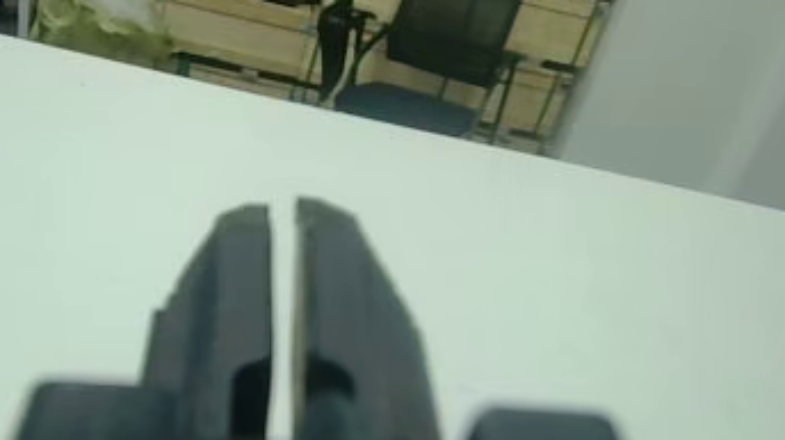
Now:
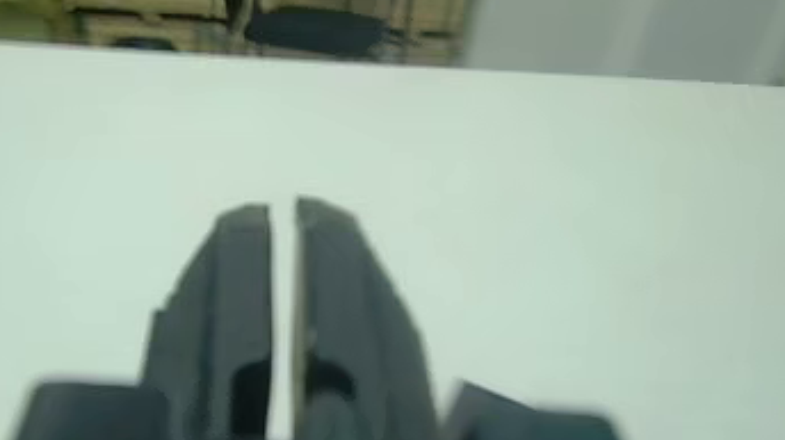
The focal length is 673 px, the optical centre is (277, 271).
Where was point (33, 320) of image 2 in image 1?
[83, 311]
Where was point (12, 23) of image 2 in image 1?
[119, 55]
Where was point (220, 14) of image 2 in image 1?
[315, 80]
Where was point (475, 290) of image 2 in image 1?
[547, 375]
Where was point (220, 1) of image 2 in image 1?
[317, 67]
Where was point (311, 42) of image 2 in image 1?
[399, 119]
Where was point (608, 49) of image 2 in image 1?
[700, 175]
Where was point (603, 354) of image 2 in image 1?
out of view
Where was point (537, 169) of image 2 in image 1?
[625, 268]
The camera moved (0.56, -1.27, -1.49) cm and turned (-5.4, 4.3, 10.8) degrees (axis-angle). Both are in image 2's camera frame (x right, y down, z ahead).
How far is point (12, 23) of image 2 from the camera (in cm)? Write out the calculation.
Same point in image 1: (119, 55)
Lens distortion: small
Corrected for the turn = (119, 55) rotated by (5.4, -4.3, -10.8) degrees = (12, 18)
Shift in y = 18 − 23 = -5 px, too small to triangulate
Depth ≈ 239.0 cm
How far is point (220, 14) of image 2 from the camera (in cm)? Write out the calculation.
Same point in image 1: (315, 80)
Lens distortion: small
Corrected for the turn = (315, 80) rotated by (5.4, -4.3, -10.8) degrees = (221, 10)
Shift in y = 10 − 14 = -4 px, too small to triangulate
Depth ≈ 270.0 cm
